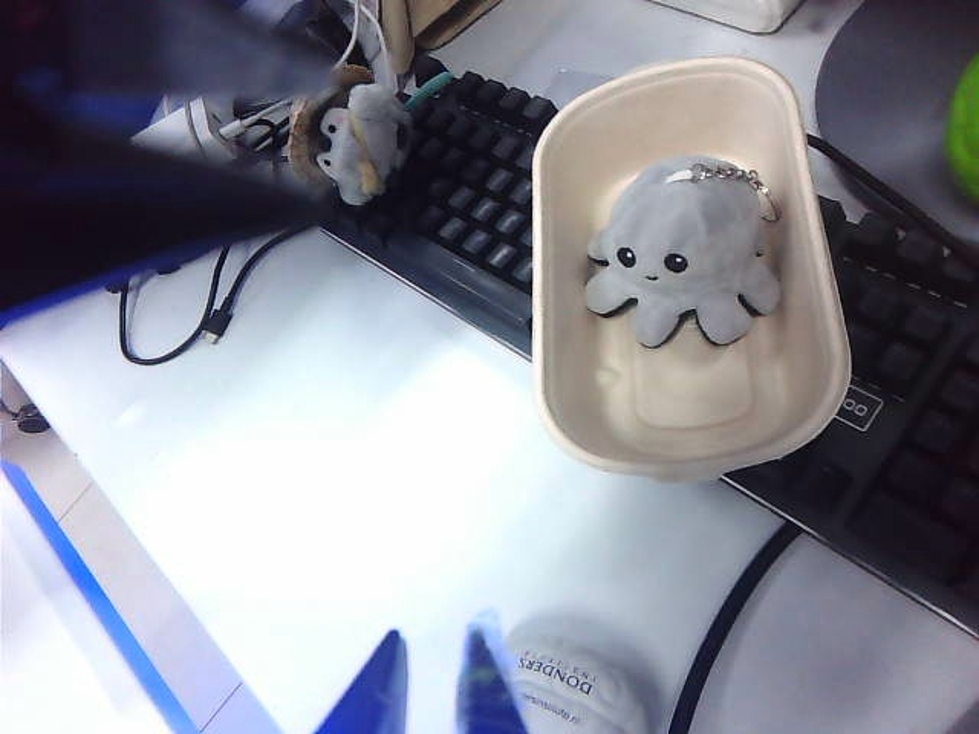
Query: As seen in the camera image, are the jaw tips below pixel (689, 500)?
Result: Yes.
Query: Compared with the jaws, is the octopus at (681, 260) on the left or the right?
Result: Confirmed: right.
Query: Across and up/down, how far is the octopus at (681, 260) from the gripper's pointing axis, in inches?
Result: It's 3.1 inches right and 1.1 inches down in the gripper's frame.
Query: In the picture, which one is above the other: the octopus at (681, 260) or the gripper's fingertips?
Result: The octopus at (681, 260) appears above the gripper's fingertips in the picture.
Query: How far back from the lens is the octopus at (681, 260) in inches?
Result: Maybe 10.9 inches.
